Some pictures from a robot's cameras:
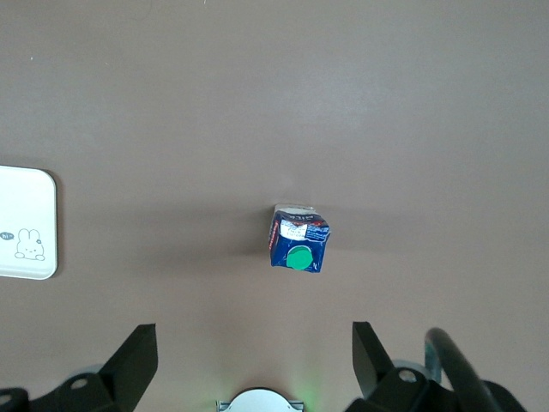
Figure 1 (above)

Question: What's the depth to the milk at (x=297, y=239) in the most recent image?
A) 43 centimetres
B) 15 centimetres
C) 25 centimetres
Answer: A)

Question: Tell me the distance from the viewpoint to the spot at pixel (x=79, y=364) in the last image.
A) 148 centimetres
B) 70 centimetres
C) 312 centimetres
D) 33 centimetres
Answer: B)

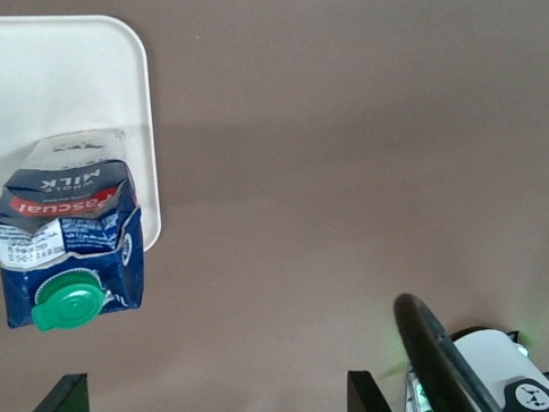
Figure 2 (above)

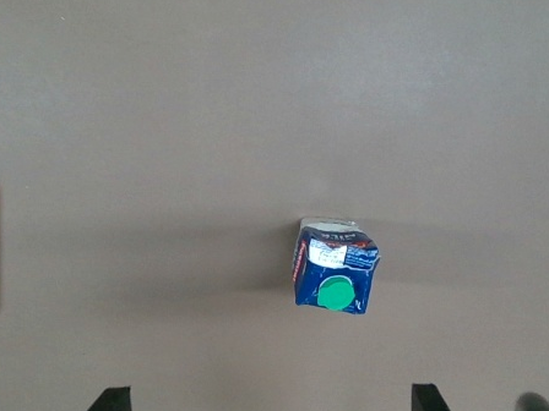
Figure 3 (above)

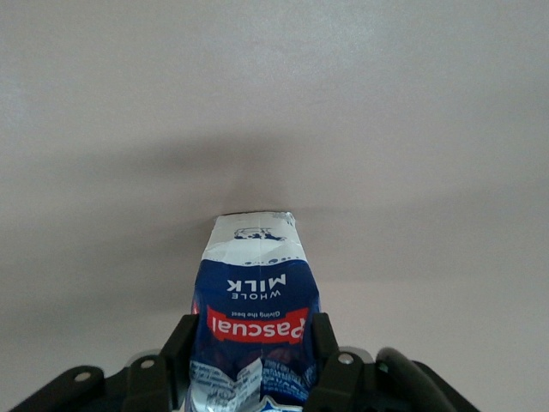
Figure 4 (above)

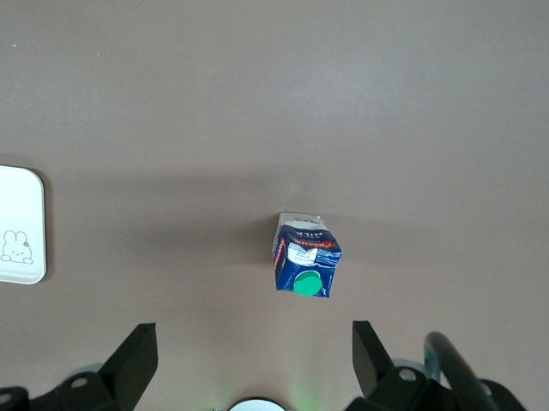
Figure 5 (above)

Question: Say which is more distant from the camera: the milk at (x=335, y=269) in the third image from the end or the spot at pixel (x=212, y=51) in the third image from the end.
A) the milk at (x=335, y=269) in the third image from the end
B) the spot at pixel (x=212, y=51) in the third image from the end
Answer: B)

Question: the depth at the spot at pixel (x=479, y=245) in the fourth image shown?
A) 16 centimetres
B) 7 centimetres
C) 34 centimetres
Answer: C)

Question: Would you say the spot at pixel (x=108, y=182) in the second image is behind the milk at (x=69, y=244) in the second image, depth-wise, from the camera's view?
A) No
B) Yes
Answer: B)

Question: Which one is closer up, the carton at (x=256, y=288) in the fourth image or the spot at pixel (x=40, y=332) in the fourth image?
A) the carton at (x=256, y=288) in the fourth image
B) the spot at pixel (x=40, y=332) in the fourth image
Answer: A)

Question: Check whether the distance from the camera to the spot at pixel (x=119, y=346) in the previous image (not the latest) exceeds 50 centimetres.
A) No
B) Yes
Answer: A)

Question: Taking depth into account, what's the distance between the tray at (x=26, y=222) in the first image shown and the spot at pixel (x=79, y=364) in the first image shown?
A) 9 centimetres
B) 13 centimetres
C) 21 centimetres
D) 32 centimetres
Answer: D)

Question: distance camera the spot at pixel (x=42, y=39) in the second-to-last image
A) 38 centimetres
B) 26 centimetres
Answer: B)

